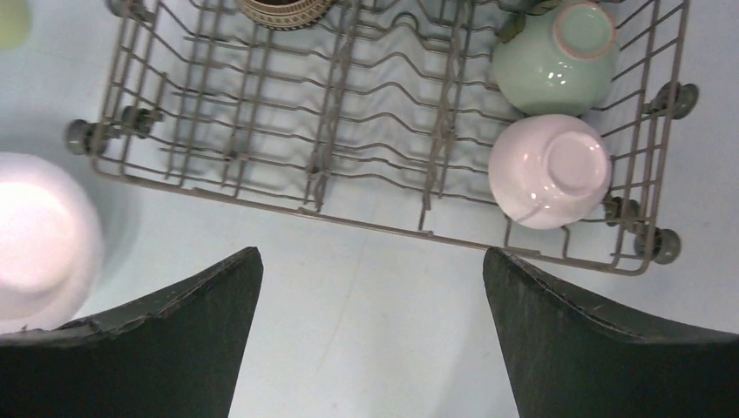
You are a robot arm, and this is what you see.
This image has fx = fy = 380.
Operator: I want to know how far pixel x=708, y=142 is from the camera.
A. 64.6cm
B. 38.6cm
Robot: B
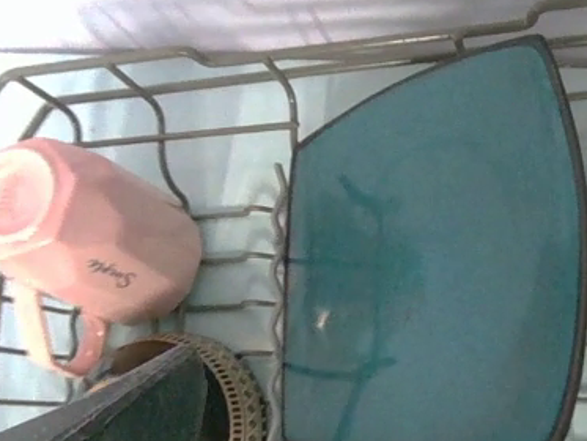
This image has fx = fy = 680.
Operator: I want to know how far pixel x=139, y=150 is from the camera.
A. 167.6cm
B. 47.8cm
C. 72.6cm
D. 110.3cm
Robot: B
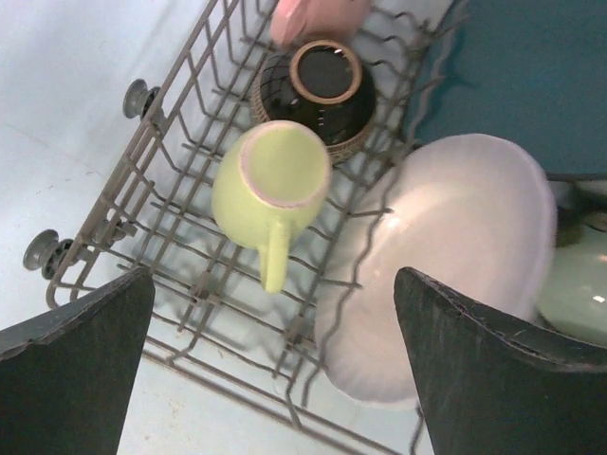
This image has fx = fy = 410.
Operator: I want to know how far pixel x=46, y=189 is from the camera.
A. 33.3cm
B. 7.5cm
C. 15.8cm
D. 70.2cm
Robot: A
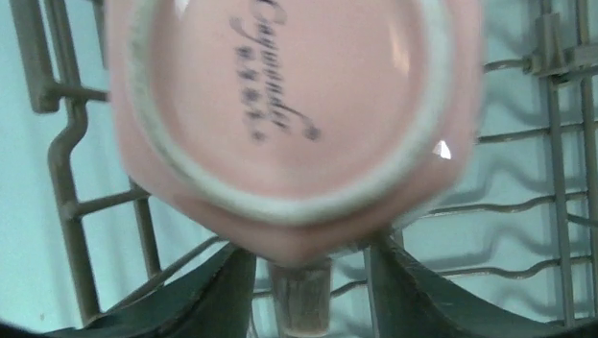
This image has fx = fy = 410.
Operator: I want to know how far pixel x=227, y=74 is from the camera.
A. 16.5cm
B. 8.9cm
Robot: B
